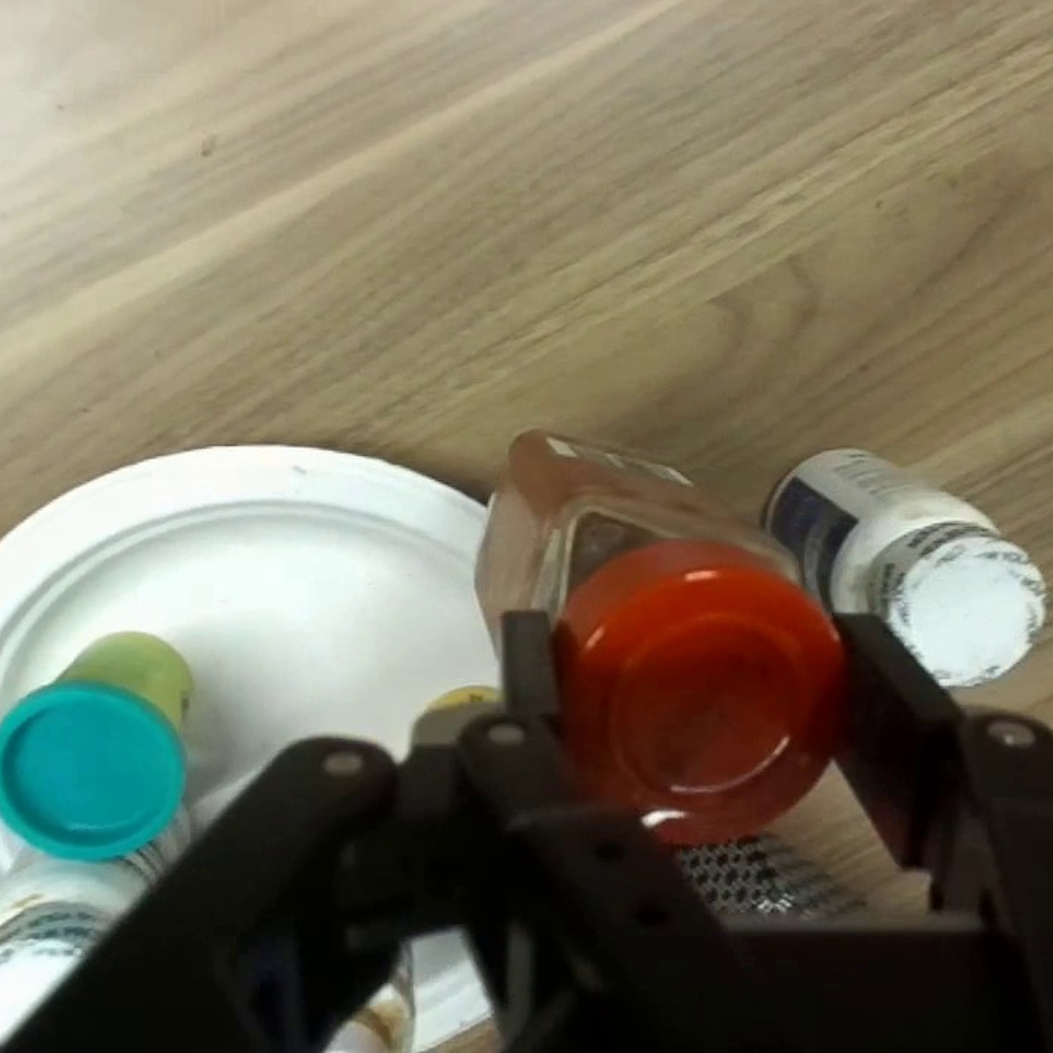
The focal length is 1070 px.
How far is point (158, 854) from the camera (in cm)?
31.3
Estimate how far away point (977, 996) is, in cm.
8.8
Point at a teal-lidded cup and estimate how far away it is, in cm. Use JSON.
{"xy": [88, 758], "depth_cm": 28.6}
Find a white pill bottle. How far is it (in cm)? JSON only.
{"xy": [907, 557], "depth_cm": 25.9}
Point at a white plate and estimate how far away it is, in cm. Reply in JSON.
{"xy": [277, 553], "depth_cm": 32.4}
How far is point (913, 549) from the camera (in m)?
0.26
